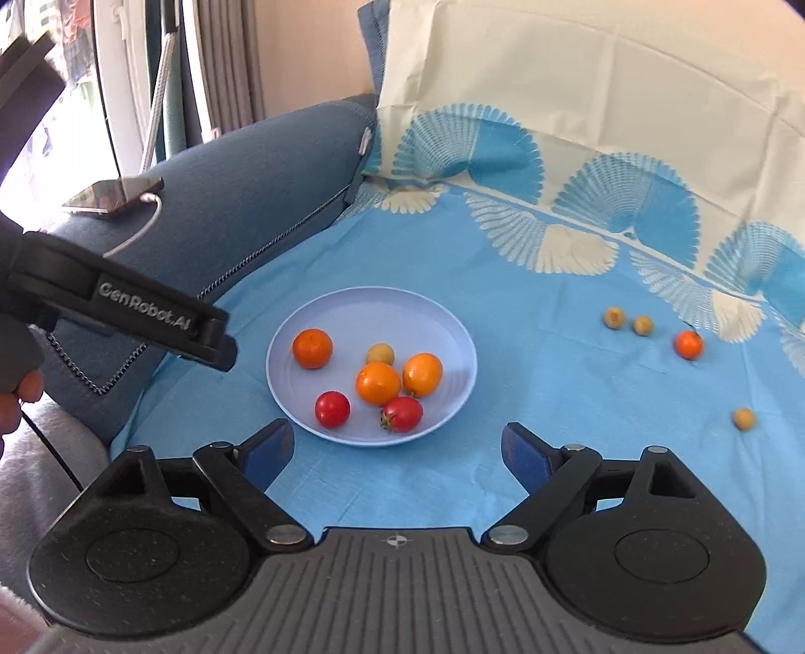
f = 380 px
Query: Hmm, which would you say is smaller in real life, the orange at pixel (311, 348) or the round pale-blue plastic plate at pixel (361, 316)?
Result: The orange
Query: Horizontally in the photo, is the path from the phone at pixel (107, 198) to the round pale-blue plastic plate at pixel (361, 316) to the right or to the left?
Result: Right
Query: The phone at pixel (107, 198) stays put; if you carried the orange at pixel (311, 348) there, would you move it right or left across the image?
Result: Left
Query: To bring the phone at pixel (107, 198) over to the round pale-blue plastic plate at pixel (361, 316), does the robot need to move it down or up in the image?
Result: Down
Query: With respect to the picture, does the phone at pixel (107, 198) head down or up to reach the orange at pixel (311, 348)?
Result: Down
